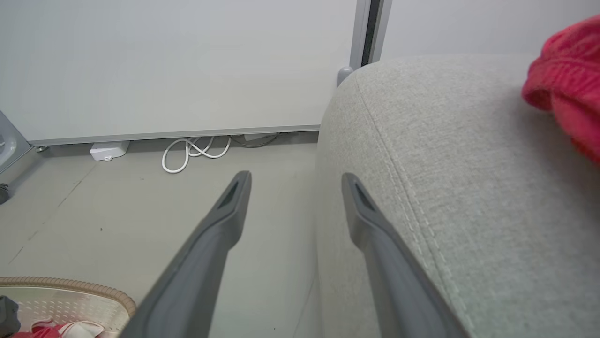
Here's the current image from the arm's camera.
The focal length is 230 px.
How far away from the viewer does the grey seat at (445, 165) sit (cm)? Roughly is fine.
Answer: Approximately 14 cm.
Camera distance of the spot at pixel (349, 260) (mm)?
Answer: Approximately 171 mm.
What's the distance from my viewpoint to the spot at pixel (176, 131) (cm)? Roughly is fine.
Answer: Approximately 66 cm.
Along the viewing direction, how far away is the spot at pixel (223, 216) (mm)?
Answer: Approximately 78 mm.
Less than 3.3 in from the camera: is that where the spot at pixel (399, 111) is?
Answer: No.
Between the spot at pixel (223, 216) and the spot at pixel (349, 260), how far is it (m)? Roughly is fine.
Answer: Approximately 0.12 m.
